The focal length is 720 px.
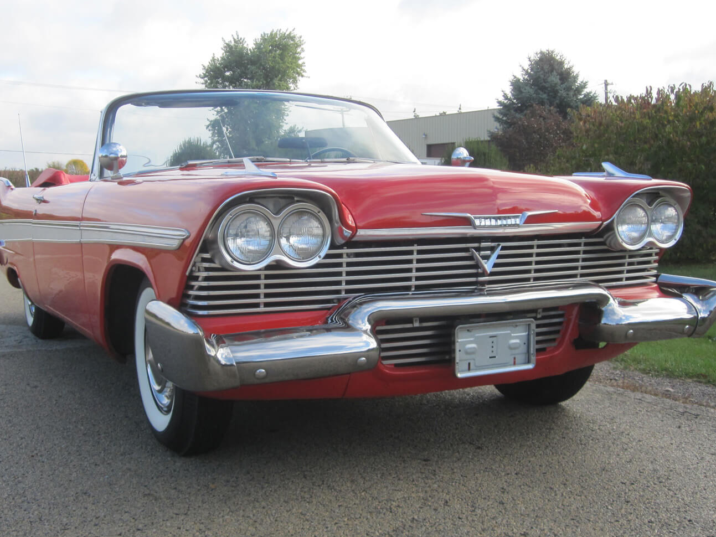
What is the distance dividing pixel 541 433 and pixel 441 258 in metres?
1.01

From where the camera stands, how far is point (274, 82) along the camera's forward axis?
1342 inches

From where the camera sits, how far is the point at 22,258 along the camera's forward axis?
167 inches

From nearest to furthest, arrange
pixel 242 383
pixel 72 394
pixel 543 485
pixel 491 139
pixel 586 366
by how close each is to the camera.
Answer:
pixel 242 383 < pixel 543 485 < pixel 586 366 < pixel 72 394 < pixel 491 139

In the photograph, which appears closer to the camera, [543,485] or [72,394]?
[543,485]

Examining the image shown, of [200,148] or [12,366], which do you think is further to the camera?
[12,366]

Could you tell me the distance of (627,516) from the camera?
2.28 m

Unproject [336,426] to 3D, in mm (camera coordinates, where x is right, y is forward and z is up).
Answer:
(-93, 3072, -675)

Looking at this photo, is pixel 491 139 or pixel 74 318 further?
pixel 491 139

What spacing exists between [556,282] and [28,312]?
3898 mm

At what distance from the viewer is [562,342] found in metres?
2.72

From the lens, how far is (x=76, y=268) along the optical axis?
128 inches

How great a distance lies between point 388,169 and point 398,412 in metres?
1.11

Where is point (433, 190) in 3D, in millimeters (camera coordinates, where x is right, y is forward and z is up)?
(262, 2470, 269)

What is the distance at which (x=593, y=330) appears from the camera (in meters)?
2.64

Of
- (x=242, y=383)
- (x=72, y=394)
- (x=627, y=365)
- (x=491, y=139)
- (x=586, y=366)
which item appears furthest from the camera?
(x=491, y=139)

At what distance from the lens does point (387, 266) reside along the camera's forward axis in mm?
2403

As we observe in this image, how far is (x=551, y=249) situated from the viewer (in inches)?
106

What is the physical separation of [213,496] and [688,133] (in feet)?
25.2

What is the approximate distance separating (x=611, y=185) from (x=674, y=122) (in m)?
6.30

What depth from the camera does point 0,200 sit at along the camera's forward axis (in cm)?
469

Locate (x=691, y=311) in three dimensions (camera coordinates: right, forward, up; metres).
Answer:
(1.30, 2.80, -0.17)

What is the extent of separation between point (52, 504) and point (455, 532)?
1299mm
